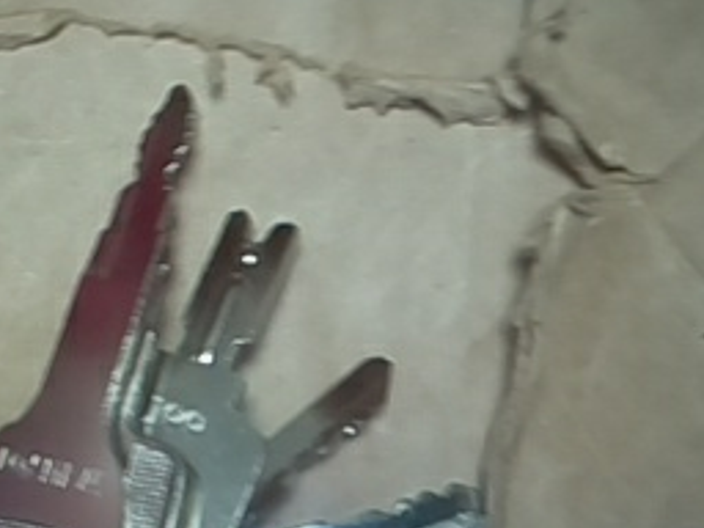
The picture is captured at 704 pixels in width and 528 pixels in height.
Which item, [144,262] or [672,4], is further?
[672,4]

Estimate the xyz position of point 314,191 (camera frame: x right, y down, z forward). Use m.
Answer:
(-0.004, -0.009, 0.114)

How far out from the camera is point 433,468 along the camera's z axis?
112 mm

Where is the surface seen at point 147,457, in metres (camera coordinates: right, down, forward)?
(-0.022, 0.021, 0.096)

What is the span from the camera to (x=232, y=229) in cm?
11.0

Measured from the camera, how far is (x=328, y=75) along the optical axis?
11.7 cm

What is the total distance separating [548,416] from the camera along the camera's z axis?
11.6 centimetres

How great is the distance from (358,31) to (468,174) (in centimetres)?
2.3

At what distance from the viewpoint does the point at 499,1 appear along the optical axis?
0.403 ft

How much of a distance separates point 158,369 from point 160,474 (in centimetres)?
1.3

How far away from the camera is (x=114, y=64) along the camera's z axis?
110mm

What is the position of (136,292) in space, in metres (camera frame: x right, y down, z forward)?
(-0.025, 0.003, 0.103)

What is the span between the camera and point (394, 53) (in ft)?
0.390

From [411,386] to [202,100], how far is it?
0.044 m

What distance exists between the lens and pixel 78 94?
10.8 centimetres

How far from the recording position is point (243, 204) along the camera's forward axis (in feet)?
0.366

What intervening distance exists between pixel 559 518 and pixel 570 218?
0.038 metres

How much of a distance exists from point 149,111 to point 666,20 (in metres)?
0.069
